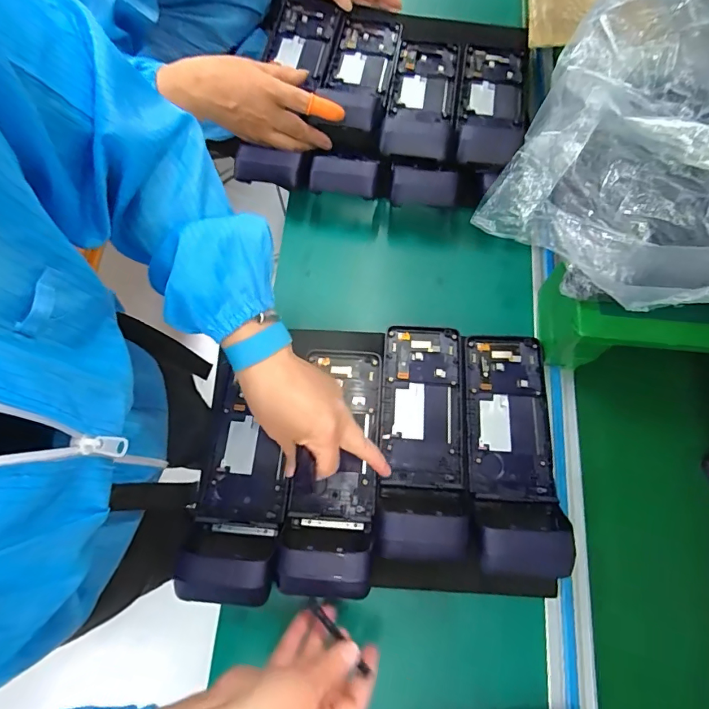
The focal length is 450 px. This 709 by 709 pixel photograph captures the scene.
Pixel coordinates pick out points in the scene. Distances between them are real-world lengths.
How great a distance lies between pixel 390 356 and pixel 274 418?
162mm

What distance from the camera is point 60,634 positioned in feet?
1.18

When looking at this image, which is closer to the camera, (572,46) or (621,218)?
(572,46)

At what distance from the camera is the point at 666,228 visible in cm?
34.9

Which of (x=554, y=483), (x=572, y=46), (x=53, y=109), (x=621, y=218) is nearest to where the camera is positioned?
(x=53, y=109)

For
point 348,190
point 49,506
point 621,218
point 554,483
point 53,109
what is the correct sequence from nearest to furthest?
point 49,506 → point 53,109 → point 621,218 → point 554,483 → point 348,190

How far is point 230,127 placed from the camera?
19.02 inches

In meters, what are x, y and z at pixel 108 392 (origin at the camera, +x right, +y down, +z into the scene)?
(-0.138, 0.021, 0.254)

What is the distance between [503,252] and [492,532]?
1.027 ft

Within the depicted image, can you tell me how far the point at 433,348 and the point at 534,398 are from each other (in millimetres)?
114

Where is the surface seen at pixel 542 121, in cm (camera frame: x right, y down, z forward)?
(15.4, -19.1, 35.7)

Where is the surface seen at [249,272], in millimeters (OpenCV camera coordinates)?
(-79, -63, 338)

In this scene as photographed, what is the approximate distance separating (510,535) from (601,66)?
0.37 meters

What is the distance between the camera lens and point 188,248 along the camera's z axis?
311mm

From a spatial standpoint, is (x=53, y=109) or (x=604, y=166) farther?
(x=604, y=166)

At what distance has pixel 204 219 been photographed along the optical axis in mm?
317

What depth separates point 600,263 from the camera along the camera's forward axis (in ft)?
1.18

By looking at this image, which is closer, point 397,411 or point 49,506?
point 49,506

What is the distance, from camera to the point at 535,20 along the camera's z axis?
0.50 metres

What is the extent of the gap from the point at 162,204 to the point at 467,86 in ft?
1.43

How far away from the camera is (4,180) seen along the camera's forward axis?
194 millimetres

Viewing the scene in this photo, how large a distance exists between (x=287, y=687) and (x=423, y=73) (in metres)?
0.66

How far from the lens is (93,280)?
266 mm
